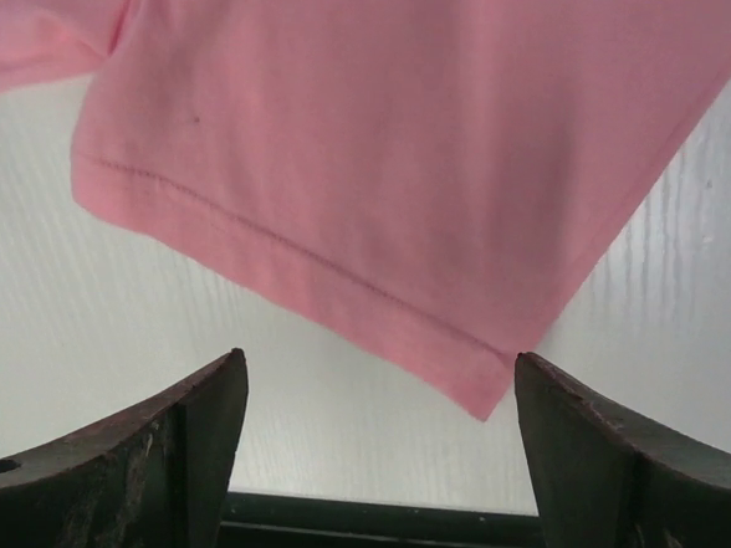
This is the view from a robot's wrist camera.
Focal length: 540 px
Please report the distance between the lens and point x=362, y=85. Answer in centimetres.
15.9 centimetres
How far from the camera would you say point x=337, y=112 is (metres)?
0.164 metres
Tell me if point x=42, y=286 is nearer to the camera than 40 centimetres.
yes
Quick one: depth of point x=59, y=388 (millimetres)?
242 millimetres
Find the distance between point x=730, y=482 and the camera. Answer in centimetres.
5.9 centimetres
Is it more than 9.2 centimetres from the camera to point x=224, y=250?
yes
